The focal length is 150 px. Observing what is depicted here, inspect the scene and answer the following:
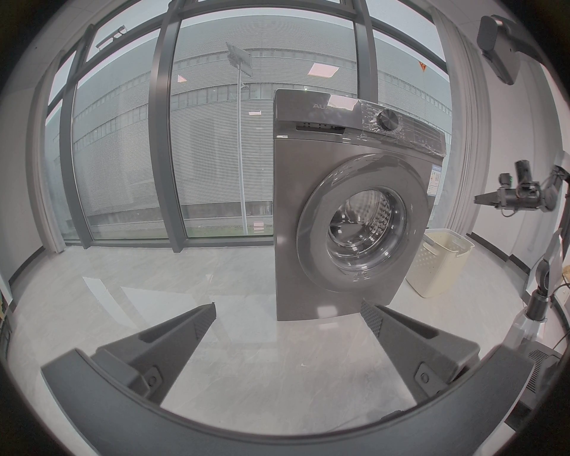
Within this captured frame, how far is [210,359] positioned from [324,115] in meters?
0.866

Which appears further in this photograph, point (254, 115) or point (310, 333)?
point (254, 115)

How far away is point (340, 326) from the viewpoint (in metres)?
0.599

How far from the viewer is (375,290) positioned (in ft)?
1.900

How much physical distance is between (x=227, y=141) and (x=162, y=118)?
1.674 ft

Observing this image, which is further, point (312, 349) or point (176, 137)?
point (176, 137)

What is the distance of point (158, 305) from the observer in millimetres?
637

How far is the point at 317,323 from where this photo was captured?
0.622 metres

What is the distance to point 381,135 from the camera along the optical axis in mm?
318

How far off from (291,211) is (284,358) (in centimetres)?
54.9

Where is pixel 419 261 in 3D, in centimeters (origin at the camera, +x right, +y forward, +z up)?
(79.4, 71.3, -20.5)

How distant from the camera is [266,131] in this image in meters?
0.949

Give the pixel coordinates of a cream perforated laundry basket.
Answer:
(438,261)

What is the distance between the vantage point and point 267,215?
47.37 inches

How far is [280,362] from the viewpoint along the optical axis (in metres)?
0.463

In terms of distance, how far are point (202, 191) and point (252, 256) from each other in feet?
2.036

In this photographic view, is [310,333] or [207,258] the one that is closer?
[310,333]

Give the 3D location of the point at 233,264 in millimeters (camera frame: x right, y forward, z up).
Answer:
(-342, 1005, -255)
